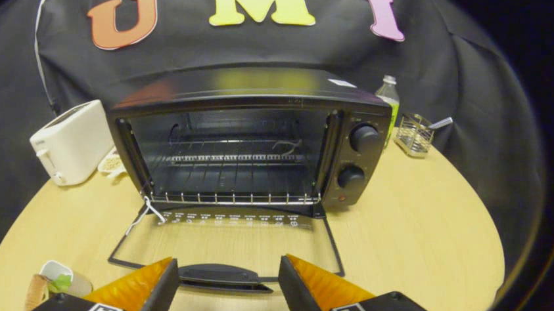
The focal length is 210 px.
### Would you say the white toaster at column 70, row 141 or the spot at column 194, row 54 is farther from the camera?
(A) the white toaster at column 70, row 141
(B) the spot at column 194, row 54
B

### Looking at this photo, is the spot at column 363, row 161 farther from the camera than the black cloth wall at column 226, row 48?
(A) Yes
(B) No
B

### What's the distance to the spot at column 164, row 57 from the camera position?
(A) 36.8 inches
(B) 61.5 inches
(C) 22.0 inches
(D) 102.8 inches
C

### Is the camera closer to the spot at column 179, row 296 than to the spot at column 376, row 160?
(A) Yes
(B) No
A

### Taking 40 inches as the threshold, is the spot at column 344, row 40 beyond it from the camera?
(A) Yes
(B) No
B

